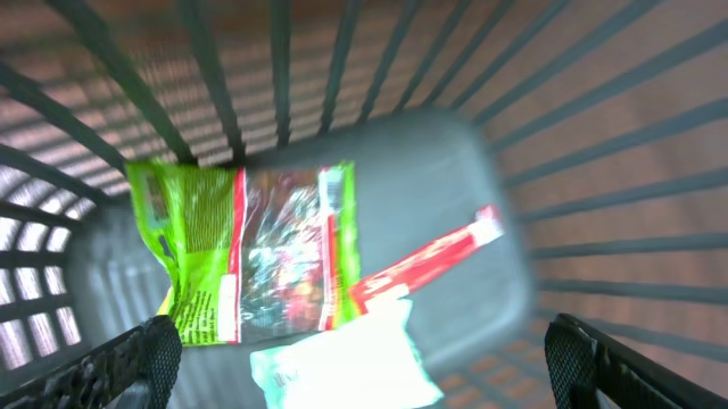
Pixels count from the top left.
Prompt: Which way, and how far, should the hand shift sideways to be centered on the green packet at 248,232? Reply in plain English.
Response: Close to 4 inches left.

Prompt: How far is the green packet at 248,232 in front of your fingers, counting only the direction they point? Reply in plain English.
Response: It's 8 inches.

